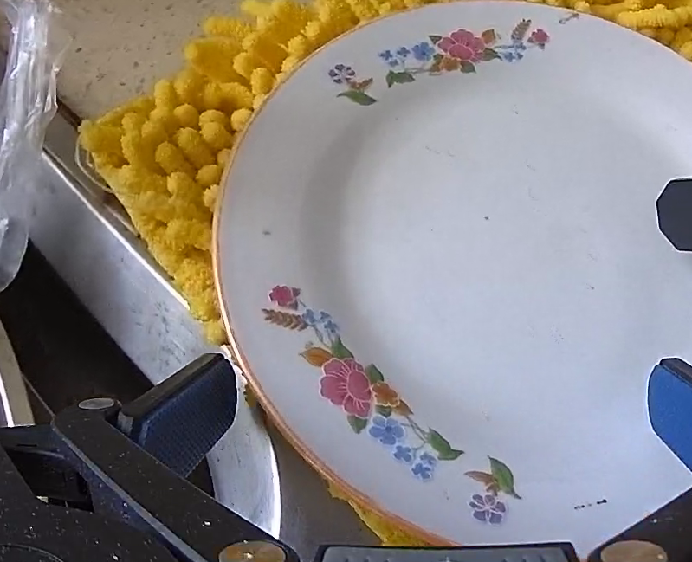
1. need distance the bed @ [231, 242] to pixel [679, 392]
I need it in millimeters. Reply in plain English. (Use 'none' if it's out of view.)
none
2. How far into the scene is the plate @ [517, 238], counting from the camera (millimeters)? Reply in plain English. (Use 'none' if it's out of view.)
The depth is 171 millimetres.
3. What's the distance to pixel [475, 440] from the camera position (millimeters)? Reply in plain English.
Close to 143 millimetres.
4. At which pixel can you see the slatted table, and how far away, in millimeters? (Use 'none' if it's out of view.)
none
